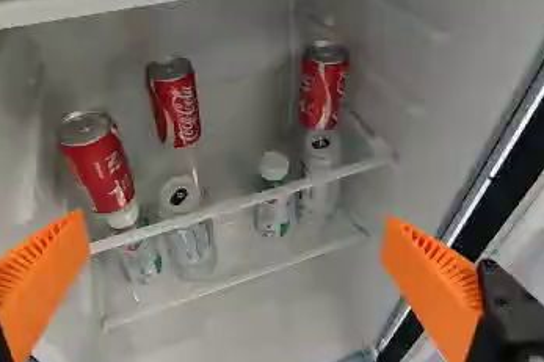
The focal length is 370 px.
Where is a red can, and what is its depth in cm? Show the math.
Position in the image: (326, 60)
Opposite edges: (320, 129), (327, 40)
Apparent span = √((327 − 320)² + (129 − 40)²) = 89 px
Physical span ≈ 11.3 cm
Depth = focal length × physical span / apparent span = 370 × 11.3 / 89 = 47.0 cm
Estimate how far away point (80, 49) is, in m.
0.51
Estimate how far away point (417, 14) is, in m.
0.37
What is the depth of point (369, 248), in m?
0.58
